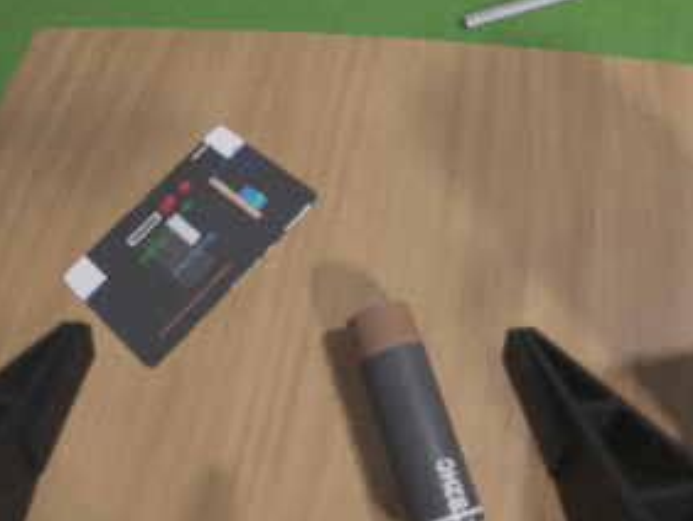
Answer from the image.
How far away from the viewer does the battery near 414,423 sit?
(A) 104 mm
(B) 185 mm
(B) 185 mm

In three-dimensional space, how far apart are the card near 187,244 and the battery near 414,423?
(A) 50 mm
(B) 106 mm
(B) 106 mm

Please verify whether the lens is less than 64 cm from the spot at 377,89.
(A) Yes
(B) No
(A) Yes

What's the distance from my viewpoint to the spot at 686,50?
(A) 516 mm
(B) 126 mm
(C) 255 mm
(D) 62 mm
(C) 255 mm

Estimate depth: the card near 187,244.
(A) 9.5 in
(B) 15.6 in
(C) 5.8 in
(A) 9.5 in

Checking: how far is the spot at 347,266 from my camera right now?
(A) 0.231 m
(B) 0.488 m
(A) 0.231 m

